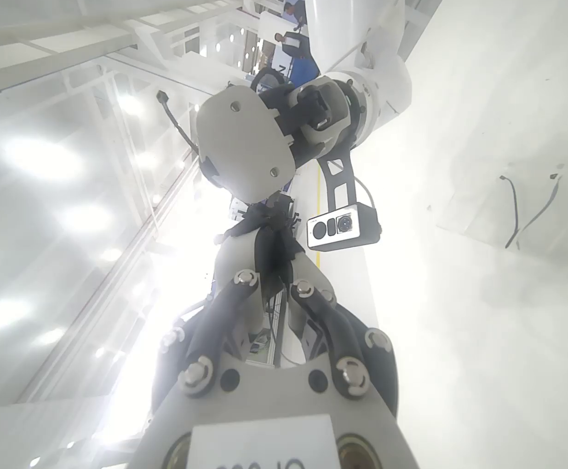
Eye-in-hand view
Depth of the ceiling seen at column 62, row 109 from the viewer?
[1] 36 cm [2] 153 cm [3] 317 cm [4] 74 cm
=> [3] 317 cm
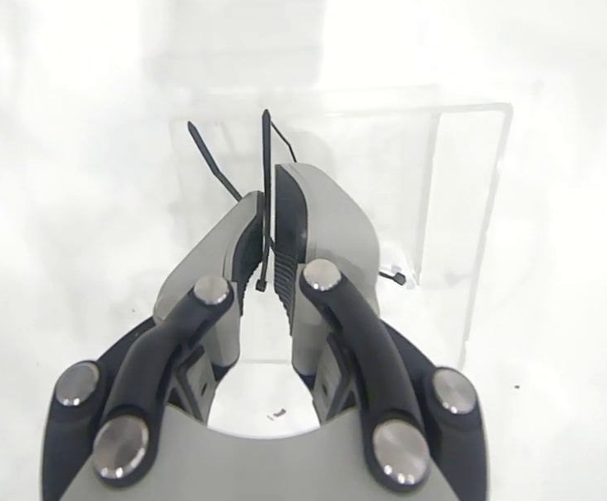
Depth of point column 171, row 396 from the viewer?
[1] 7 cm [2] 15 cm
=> [1] 7 cm
